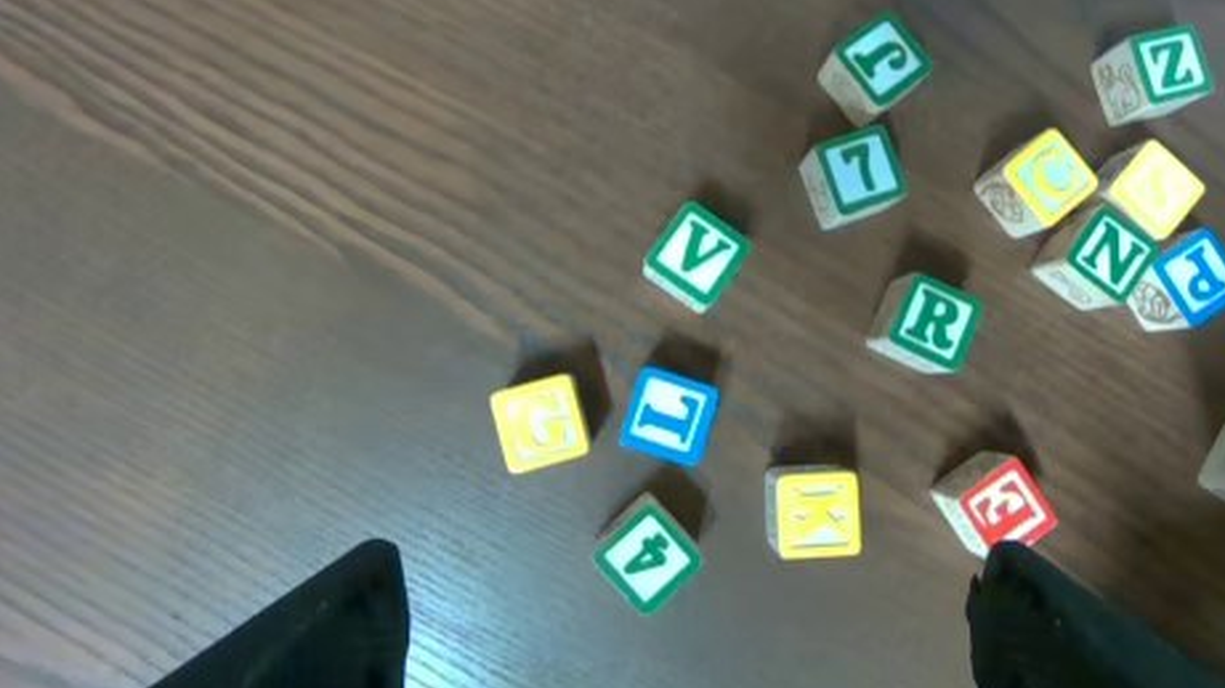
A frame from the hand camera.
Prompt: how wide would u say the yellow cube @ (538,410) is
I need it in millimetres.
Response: 32 mm

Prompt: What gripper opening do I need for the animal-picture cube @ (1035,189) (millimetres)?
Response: 40 mm

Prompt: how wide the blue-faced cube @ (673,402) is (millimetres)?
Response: 30 mm

